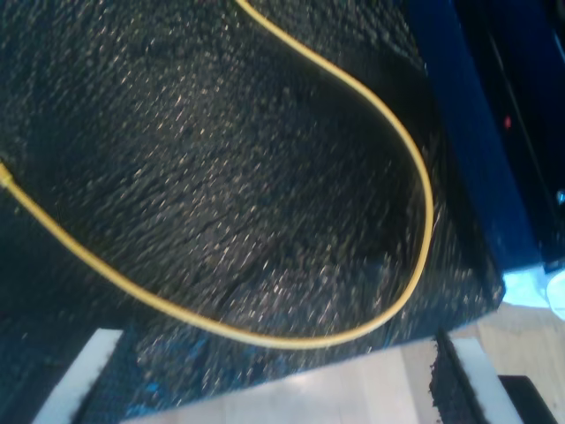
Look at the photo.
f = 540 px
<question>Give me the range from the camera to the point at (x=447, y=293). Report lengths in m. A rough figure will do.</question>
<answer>Roughly 0.47 meters.</answer>
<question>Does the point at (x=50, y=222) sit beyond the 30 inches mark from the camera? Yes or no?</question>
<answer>No.</answer>
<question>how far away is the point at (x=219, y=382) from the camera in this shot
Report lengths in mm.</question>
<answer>Roughly 435 millimeters.</answer>
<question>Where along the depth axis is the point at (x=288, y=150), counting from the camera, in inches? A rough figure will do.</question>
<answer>Roughly 20 inches.</answer>
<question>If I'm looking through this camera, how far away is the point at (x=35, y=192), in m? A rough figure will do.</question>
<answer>Roughly 0.47 meters.</answer>
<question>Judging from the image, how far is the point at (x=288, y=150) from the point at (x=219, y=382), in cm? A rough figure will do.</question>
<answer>Roughly 21 centimeters.</answer>
